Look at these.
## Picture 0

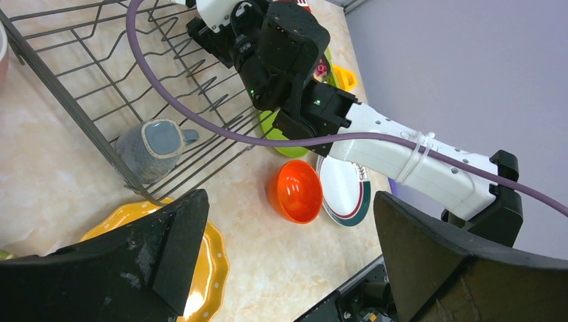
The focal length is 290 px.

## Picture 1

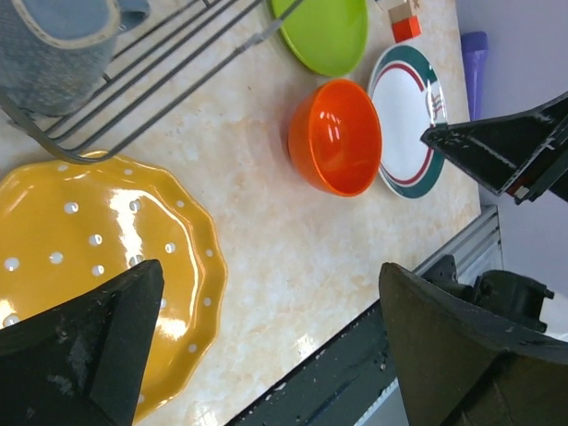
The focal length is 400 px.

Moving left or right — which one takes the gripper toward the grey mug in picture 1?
Left
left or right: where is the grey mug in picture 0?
Left
